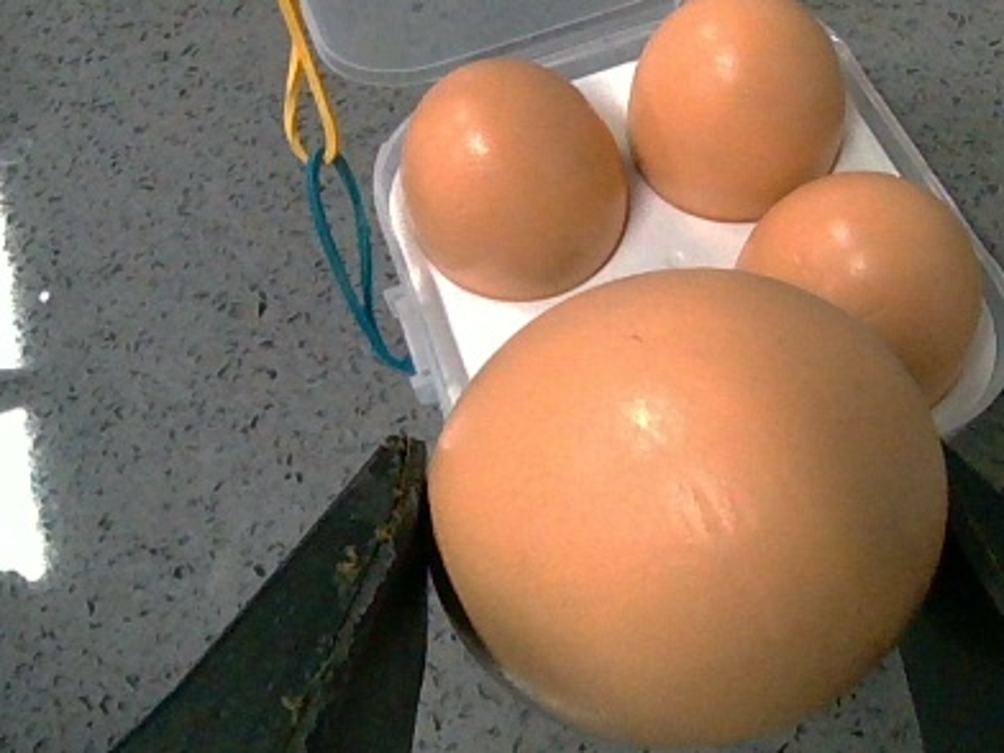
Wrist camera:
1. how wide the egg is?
4.1 cm.
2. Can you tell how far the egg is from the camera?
7.3 cm.
